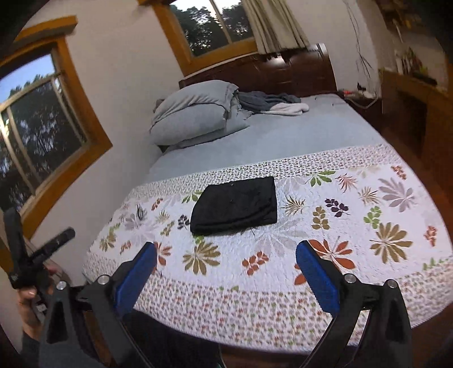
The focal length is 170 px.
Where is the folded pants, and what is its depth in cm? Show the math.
Position in the image: (236, 206)
Endpoints: (191, 212), (277, 201)
Size in pixels = √((277 - 191)² + (212 - 201)²) = 87 px
Physical size ≈ 32.4 cm
Distance = focal length · physical size / size in pixels = 170 · 32.4 / 87 = 63.3 cm
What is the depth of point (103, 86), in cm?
127.8
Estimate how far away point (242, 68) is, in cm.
154.8
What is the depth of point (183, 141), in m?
1.359
